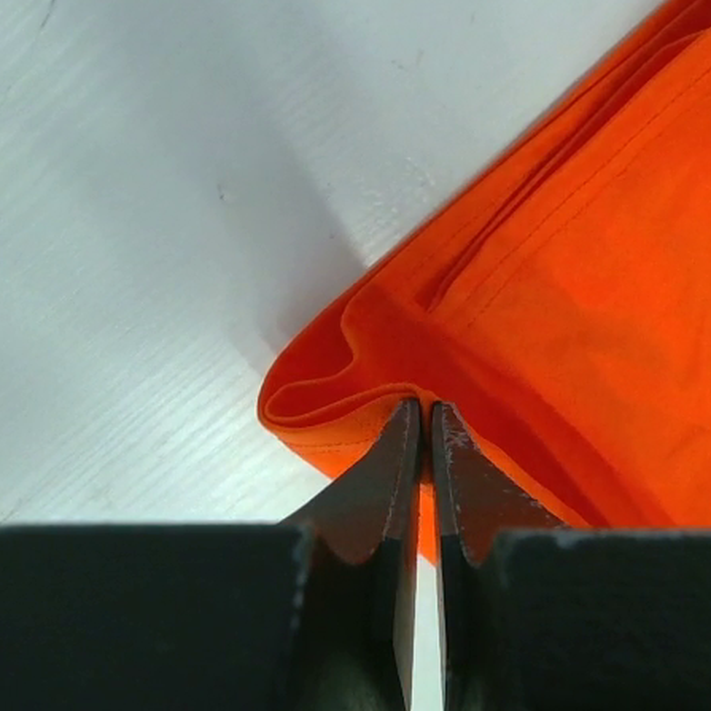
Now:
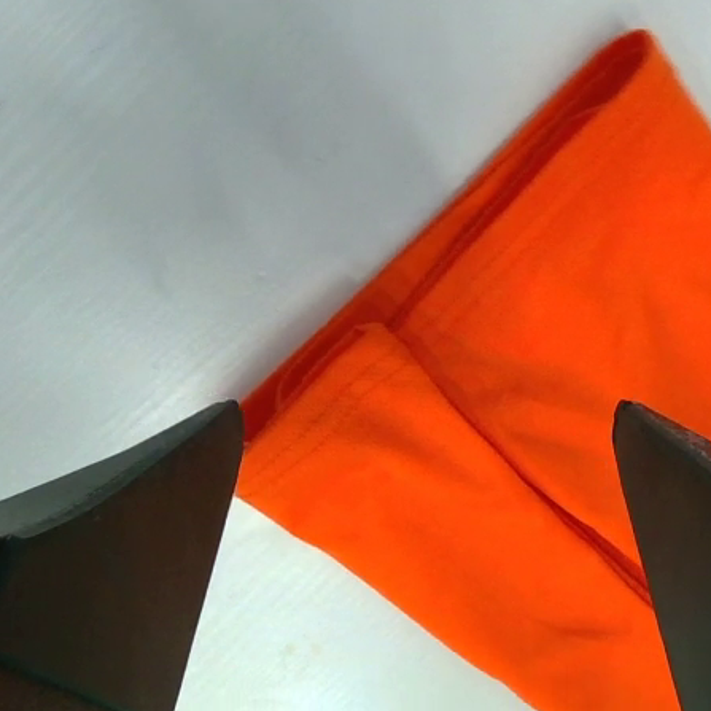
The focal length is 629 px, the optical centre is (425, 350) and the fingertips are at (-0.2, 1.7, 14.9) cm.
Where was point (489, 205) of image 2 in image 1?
[570, 137]
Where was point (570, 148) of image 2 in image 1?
[662, 77]
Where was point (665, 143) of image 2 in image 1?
out of view
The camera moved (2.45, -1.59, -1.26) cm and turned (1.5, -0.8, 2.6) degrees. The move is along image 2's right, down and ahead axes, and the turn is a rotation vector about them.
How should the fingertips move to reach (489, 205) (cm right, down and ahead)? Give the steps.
Same point in image 1: (570, 137)
Lens distortion: small
With the camera's turn undone = (570, 137) rotated by (-1.5, 0.8, -2.6) degrees = (569, 148)
Disparity in x = 569 - 489 = 80 px
Pixels from centre = 569 - 425 = 144 px
Depth = (focal length * move right - pixels from centre * move ahead) / disparity = (629 * 2.45 - 144 * (-1.26)) / 80 = (1541.05 - (-181.44)) / 80 = 1722.49 / 80 = 21.5 cm
Right of the camera = (x - centre x) * depth / focal length = (489 - 425) * 21.5 / 629 = 2.2 cm
Down from the camera = (y - centre y) * depth / focal length = (205 - 350) * 21.5 / 629 = -5.0 cm
From the fingertips = (right, down, depth) - fingertips = (2.2, -5.0, 21.5) - (-0.2, 1.7, 14.9) = (2.4, -6.7, 6.6) cm
Between the fingers? no
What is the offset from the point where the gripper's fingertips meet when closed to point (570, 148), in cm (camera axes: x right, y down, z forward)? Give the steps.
Same point in image 1: (662, 77)
Lens distortion: small
With the camera's turn undone = (662, 77) rotated by (-1.5, 0.8, -2.6) degrees = (657, 84)
Disparity in x = 657 - 570 = 87 px
Pixels from centre = 657 - 425 = 232 px
Depth = (focal length * move right - pixels from centre * move ahead) / disparity = (629 * 2.45 - 232 * (-1.26)) / 87 = (1541.05 - (-292.32)) / 87 = 1833.37 / 87 = 21.1 cm
Right of the camera = (x - centre x) * depth / focal length = (570 - 425) * 21.1 / 629 = 4.9 cm
Down from the camera = (y - centre y) * depth / focal length = (148 - 350) * 21.1 / 629 = -6.8 cm
From the fingertips = (right, down, depth) - fingertips = (4.9, -6.8, 21.1) - (-0.2, 1.7, 14.9) = (5.1, -8.5, 6.2) cm
Between the fingers? no
